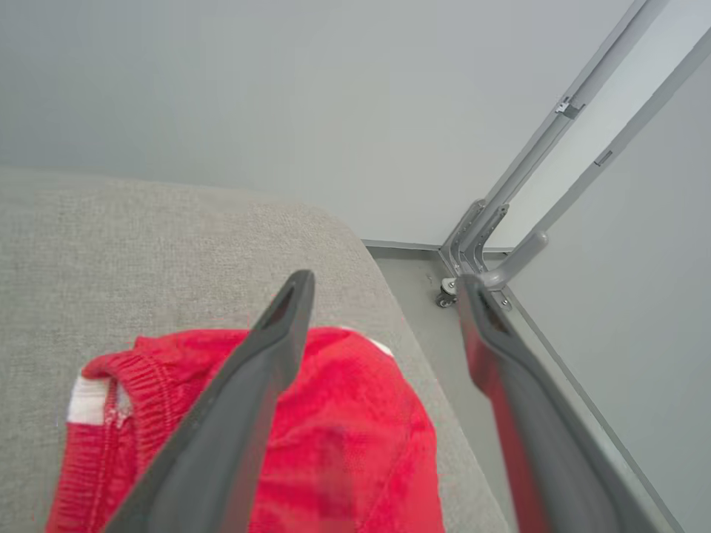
The photo places the spot at (258,266) at a depth of 10.7 in.
The depth of the spot at (597,276) is 28.3 in.
From the viewpoint of this photo, the spot at (195,31) is 17.2 in away.
In camera coordinates, the spot at (449,158) has a depth of 27.2 in.
